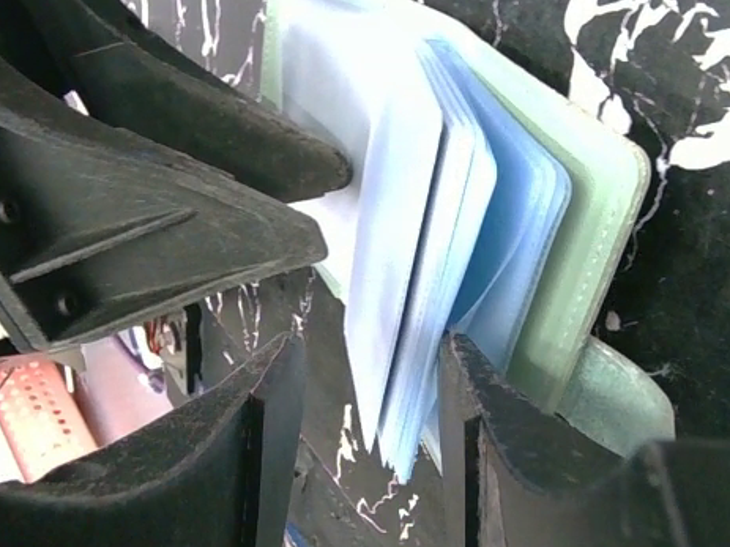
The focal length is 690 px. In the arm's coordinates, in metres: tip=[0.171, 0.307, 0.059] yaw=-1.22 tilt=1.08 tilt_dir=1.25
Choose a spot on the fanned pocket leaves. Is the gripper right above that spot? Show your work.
Fanned pocket leaves: at (442, 275)
Going straight down, the gripper lands at: (409, 334)
Error right in the picture ~ 0.010 m
Error up in the picture ~ 0.016 m
Picture right, in the arm's axes = (cos(yaw), sin(yaw)) = (cos(-1.22), sin(-1.22)) = (0.344, -0.939)
Picture up, in the arm's axes = (-sin(yaw), cos(yaw)) = (0.939, 0.344)
Move = error right * picture right + error up * picture up = 0.010 * (0.344, -0.939) + 0.016 * (0.939, 0.344) = (0.018, -0.004) m
New position = tip + move = (0.171, 0.307) + (0.018, -0.004) = (0.189, 0.303) m
Distance to move = sqrt(0.018**2 + (-0.004)**2) = 0.018 m
Lined up (within 0.02 m)? 0.018 < 0.02, so yes
